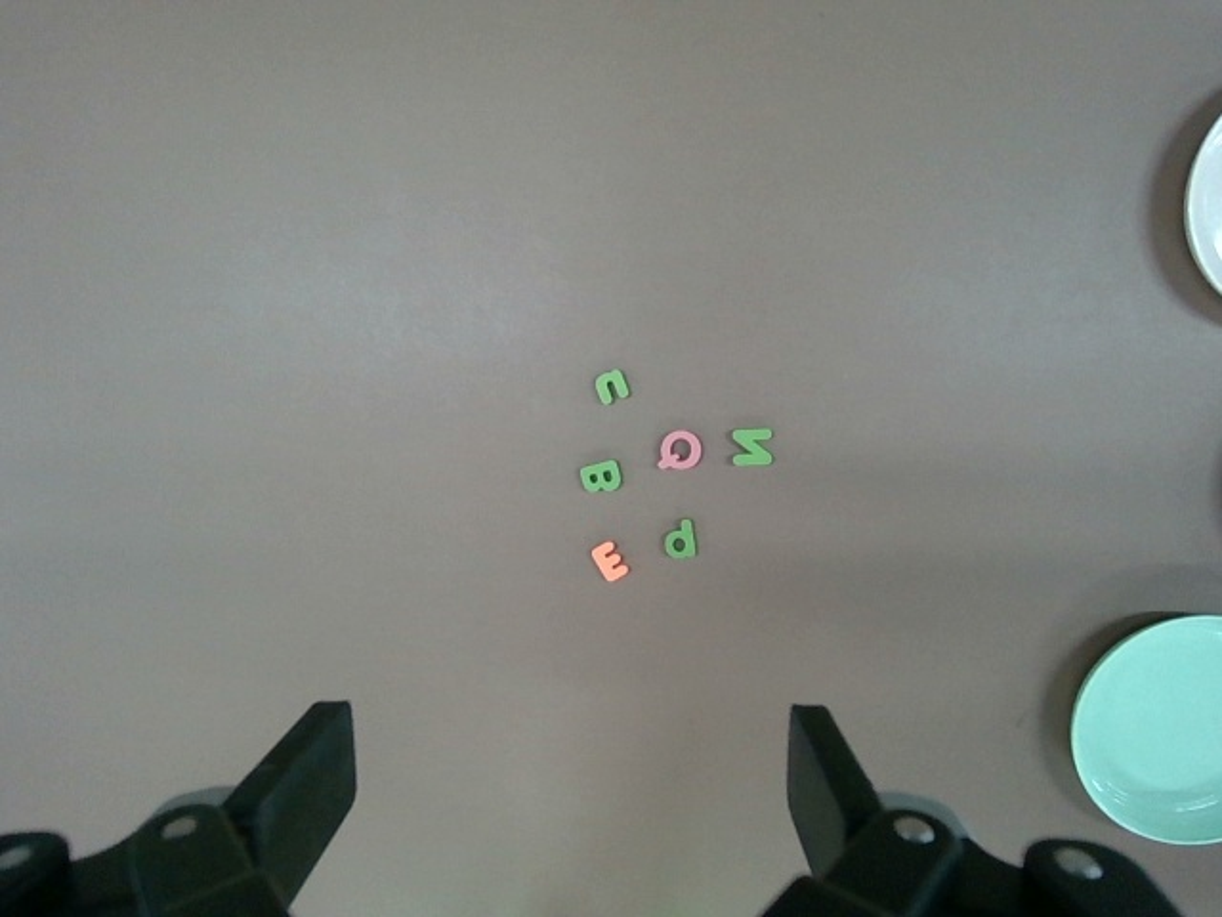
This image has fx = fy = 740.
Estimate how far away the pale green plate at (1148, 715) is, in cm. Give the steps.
Real size ≈ 17.5 cm
Edges: (1146, 629), (1146, 835)
Size in pixels = 835 − 629 = 206 px
Distance = focal length × real size / size in pixels = 740 × 17.5 / 206 = 62.9 cm
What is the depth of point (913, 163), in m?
0.581
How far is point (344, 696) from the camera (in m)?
0.663
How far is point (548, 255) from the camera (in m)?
0.604
